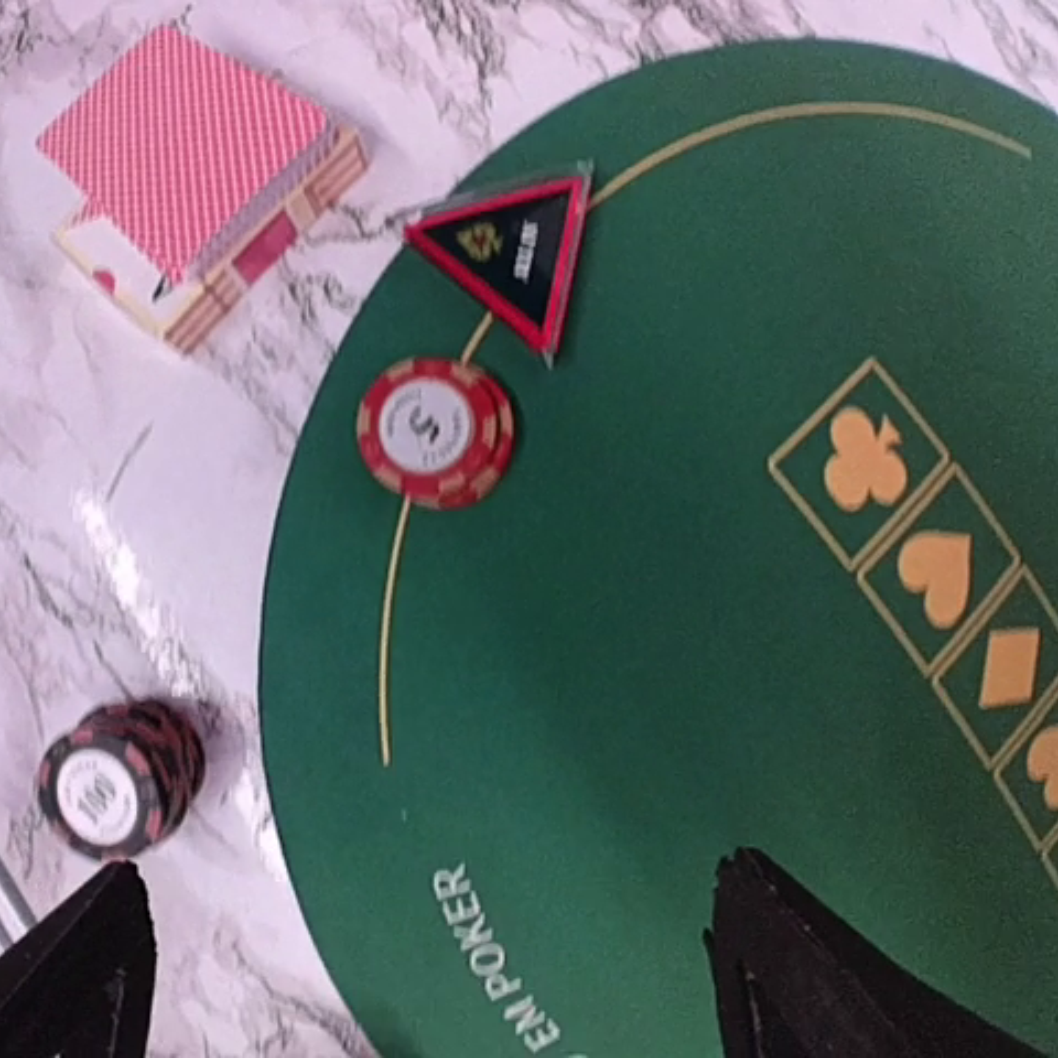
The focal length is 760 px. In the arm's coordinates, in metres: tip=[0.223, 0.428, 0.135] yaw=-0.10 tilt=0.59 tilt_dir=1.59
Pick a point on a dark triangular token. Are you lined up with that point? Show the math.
Dark triangular token: at (505, 243)
Going straight down, the gripper lands at: (467, 754)
Offset right in the picture ≈ 0.017 m
Offset up in the picture ≈ 0.153 m
Picture right, in the arm's axes = (cos(yaw), sin(yaw)) = (cos(-0.10), sin(-0.10)) = (0.995, -0.100)
Picture up, in the arm's axes = (-sin(yaw), cos(yaw)) = (0.100, 0.995)
Move = offset right * picture right + offset up * picture up = 0.017 * (0.995, -0.100) + 0.153 * (0.100, 0.995) = (0.032, 0.151) m
Target = tip + move = (0.223, 0.428) + (0.032, 0.151) = (0.255, 0.579) m
Distance to move = sqrt(0.032^2 + 0.151^2) = 0.154 m
Lined up (within 0.02 m)? 0.154 >= 0.02, so no
